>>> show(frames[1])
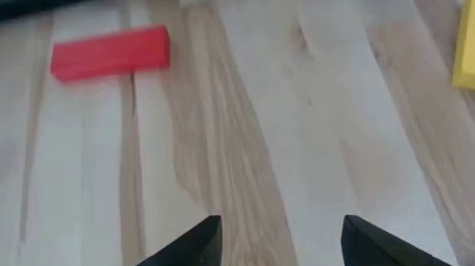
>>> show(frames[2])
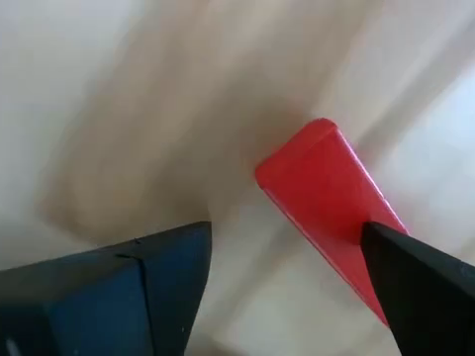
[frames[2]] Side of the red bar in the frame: right.
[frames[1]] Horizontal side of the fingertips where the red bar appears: left
